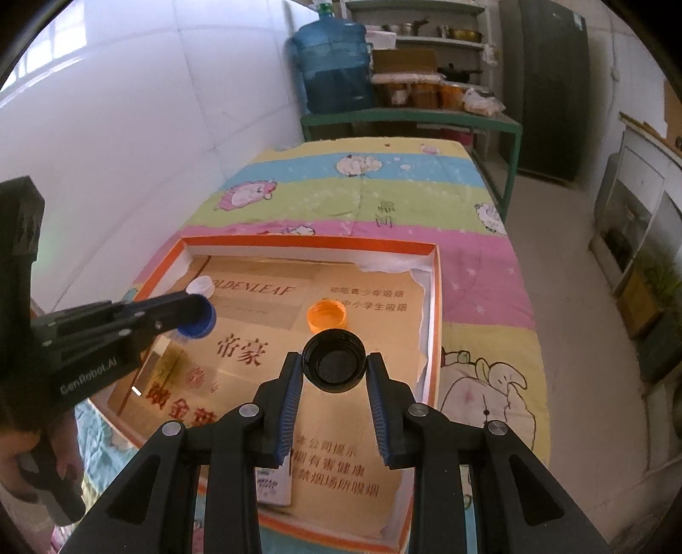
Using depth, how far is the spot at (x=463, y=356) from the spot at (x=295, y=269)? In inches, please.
6.9 inches
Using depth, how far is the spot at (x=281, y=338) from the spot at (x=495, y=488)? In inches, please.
7.3 inches
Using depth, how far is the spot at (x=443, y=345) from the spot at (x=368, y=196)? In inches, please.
9.4 inches
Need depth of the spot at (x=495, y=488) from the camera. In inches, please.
1.6 inches
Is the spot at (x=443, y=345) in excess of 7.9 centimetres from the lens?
yep
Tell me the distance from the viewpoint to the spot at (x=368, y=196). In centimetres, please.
34.6 centimetres
